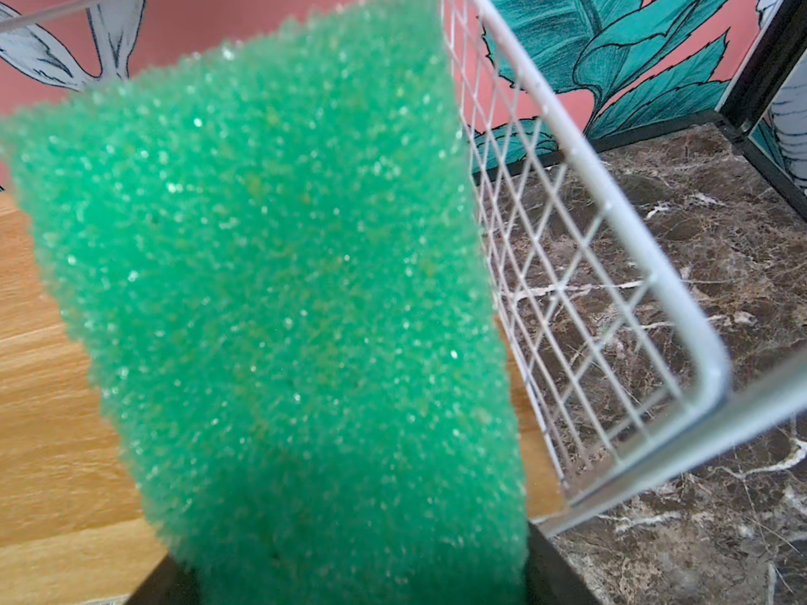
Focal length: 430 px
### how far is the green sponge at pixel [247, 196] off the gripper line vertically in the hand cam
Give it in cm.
up by 7.2 centimetres

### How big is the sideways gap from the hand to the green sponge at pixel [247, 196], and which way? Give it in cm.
left by 1.6 centimetres

